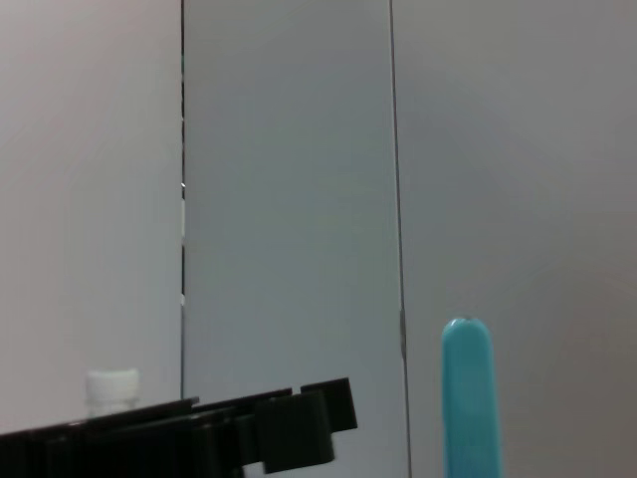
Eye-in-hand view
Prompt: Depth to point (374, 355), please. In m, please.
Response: 0.618 metres

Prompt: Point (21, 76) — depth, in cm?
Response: 75.2 centimetres

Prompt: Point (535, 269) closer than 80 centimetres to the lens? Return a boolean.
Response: true

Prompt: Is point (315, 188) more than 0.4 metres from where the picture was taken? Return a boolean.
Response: true

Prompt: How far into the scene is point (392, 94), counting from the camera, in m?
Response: 0.626 metres

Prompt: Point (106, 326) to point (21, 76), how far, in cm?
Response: 33.0 centimetres

